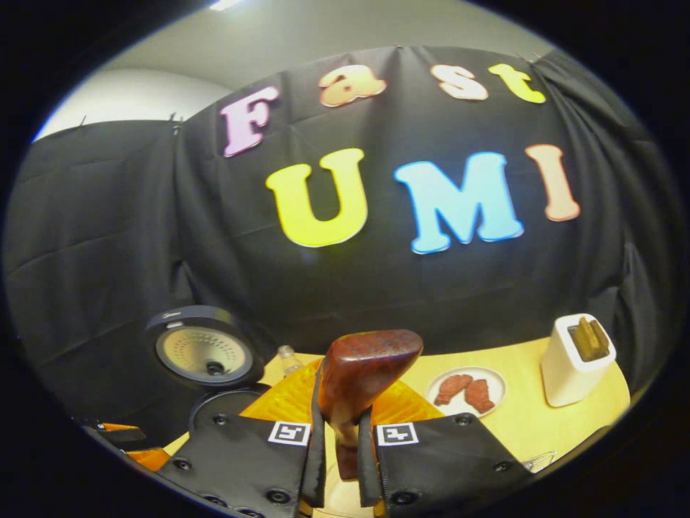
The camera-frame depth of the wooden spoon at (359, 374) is 63 mm.
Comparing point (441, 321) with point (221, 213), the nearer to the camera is point (441, 321).
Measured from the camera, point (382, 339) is 73 mm away.
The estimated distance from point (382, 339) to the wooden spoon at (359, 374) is 16 mm.
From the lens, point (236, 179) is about 738 mm away.
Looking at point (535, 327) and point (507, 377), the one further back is point (535, 327).
